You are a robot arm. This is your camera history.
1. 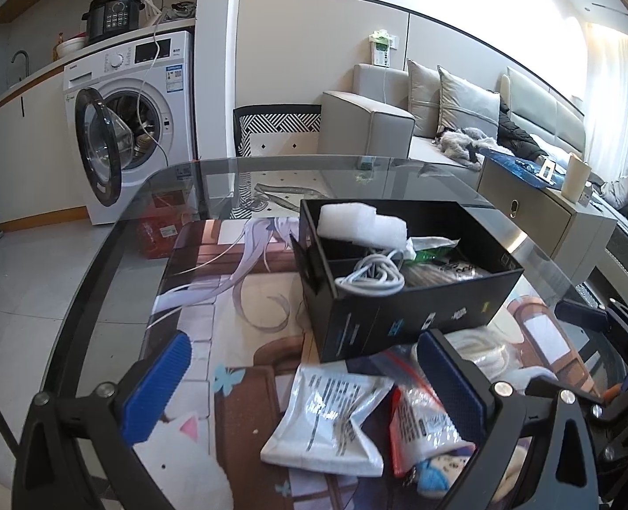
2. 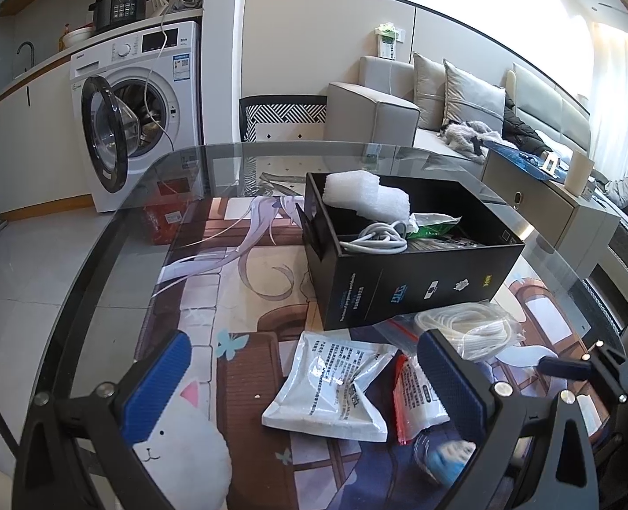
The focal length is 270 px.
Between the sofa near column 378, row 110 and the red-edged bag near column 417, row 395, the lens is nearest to the red-edged bag.
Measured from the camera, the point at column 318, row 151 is 55 centimetres away.
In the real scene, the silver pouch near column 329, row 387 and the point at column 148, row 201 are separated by 35 centimetres, point to point.
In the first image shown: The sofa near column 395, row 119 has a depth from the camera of 85 centimetres.
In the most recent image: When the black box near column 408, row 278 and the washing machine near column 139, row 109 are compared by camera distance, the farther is the washing machine.
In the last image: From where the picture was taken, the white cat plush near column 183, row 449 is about 12 centimetres away.
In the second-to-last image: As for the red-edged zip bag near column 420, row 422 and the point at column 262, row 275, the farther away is the point at column 262, row 275.
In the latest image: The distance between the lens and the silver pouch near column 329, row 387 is 16 centimetres.
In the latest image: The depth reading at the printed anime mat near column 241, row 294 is 22 centimetres.
